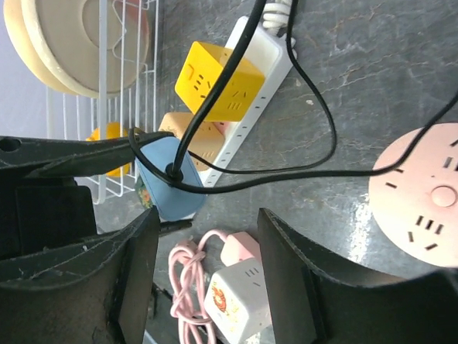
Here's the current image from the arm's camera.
Input: If this photo were rotated 180 degrees, which would then sit nearer the bottom edge, the plug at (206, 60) or the white adapter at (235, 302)? Format: JSON
Output: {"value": "the plug"}
Input: If each object's y is its pixel distance from the top edge of the image, which is nearer zero, the white adapter or the plug? Format: JSON
Output: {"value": "the plug"}
